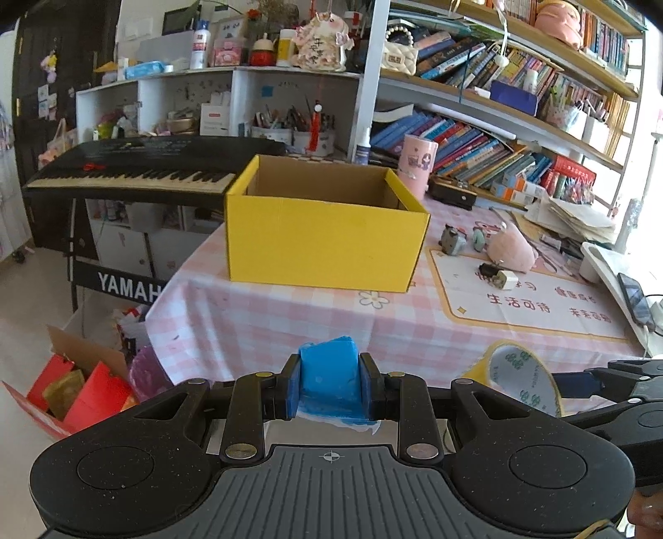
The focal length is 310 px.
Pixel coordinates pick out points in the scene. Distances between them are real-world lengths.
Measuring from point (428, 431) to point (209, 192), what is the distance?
2.148ft

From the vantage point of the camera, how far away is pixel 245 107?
883mm

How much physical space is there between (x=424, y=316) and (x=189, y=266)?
31.7 cm

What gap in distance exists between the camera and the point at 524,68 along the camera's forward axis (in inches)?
24.81

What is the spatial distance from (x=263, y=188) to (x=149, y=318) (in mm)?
282

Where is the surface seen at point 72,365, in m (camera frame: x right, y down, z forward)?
(-0.847, 0.260, 0.714)

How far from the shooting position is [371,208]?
33.3 centimetres

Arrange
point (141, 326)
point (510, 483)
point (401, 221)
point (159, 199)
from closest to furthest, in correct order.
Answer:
point (510, 483) → point (401, 221) → point (159, 199) → point (141, 326)

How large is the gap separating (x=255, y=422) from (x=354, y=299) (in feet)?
1.04

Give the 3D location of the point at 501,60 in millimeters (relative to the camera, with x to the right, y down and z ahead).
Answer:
(452, -605, 573)

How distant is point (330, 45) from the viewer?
0.63 m

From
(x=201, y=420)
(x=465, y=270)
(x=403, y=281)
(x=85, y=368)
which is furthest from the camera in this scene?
(x=85, y=368)

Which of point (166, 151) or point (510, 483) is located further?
point (166, 151)

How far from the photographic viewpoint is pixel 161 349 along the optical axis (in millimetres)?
421

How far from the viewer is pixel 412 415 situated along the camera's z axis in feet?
0.24

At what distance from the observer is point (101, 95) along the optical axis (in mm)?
864

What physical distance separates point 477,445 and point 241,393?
6.5 centimetres

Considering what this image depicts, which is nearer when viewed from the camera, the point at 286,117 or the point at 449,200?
the point at 449,200

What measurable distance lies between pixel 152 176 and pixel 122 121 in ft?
1.82

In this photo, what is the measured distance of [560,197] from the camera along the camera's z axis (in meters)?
0.82

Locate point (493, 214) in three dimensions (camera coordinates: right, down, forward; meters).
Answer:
(0.470, -0.210, 0.804)

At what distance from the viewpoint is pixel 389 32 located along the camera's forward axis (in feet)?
2.02

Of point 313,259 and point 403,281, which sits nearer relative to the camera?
point 313,259
